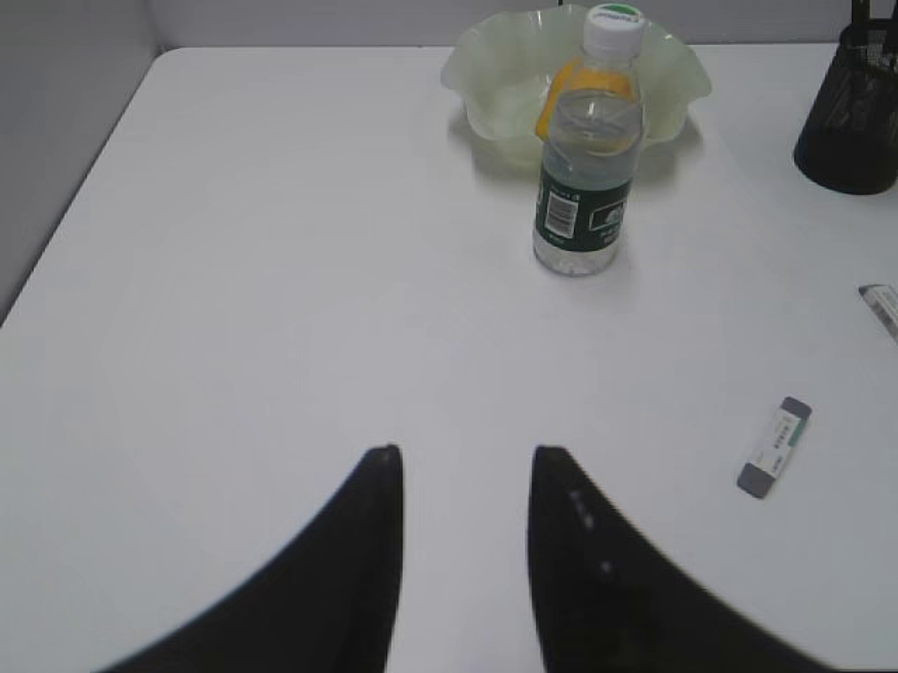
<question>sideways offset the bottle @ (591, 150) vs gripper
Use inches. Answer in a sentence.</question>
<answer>The left-right offset of the bottle @ (591, 150) with respect to the end effector is 3.1 inches to the right.</answer>
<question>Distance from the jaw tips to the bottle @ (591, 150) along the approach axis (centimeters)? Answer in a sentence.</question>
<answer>The forward offset of the bottle @ (591, 150) from the gripper's fingertips along the gripper's pointing direction is 30.9 centimeters.</answer>
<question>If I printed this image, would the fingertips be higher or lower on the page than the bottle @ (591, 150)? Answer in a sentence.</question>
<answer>In the image, the fingertips appear lower than the bottle @ (591, 150).</answer>
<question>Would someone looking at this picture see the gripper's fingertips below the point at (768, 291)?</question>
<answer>Yes.</answer>
